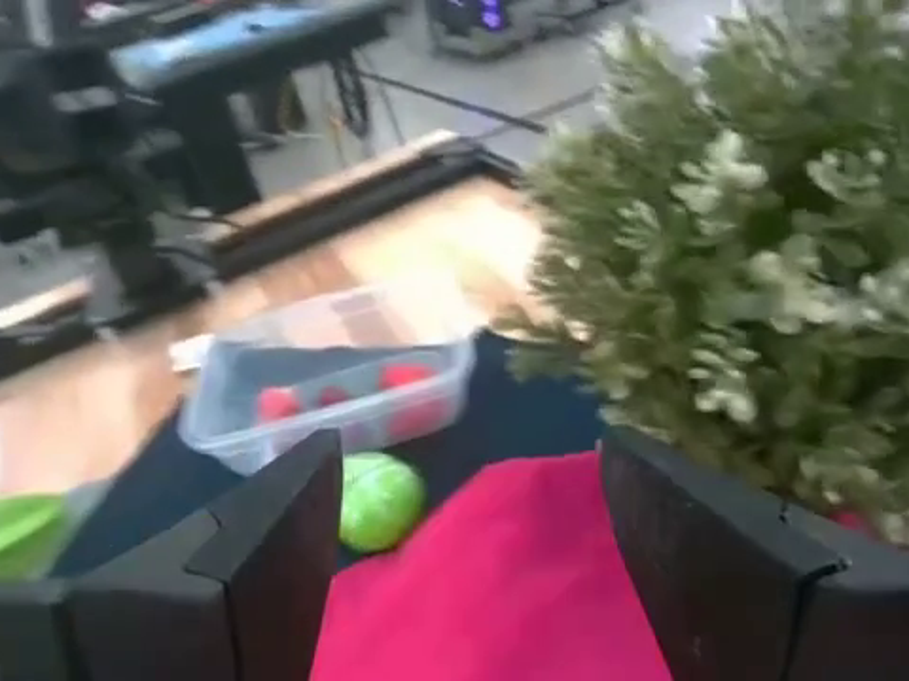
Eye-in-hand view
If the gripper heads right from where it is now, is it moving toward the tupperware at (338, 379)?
nope
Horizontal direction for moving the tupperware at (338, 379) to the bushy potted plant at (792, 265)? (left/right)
right
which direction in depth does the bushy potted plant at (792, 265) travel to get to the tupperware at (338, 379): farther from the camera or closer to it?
farther
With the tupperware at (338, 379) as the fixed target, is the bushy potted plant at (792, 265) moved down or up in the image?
down
